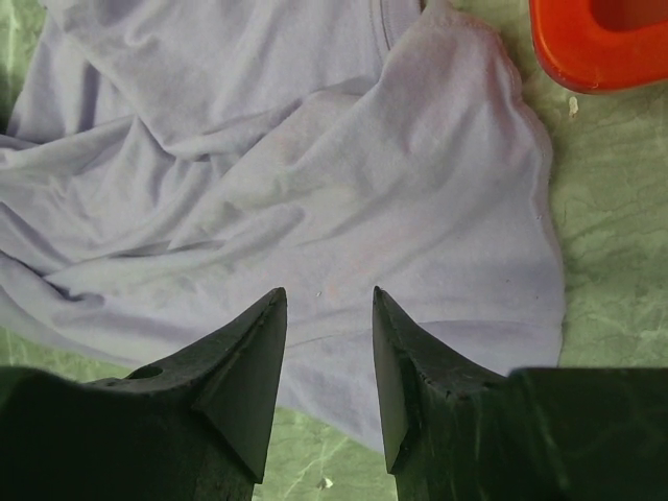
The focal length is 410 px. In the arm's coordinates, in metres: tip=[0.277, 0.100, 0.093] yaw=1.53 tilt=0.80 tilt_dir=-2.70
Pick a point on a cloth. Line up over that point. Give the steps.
Cloth: at (205, 156)
Going straight down, the gripper lands at: (400, 257)
Gap right in the picture ≈ -0.125 m
Gap up in the picture ≈ 0.056 m
Picture right, in the arm's axes = (cos(yaw), sin(yaw)) = (cos(1.53), sin(1.53)) = (0.041, 0.999)
Picture up, in the arm's axes = (-sin(yaw), cos(yaw)) = (-0.999, 0.041)
Move = gap right · picture right + gap up · picture up = -0.125 · (0.041, 0.999) + 0.056 · (-0.999, 0.041) = (-0.061, -0.123) m
Goal = tip + move = (0.277, 0.100) + (-0.061, -0.123) = (0.216, -0.023) m
Length of the move = √((-0.061)² + (-0.123)²) = 0.137 m
Lined up before moving (within 0.02 m)? 0.137 ≥ 0.02, so no
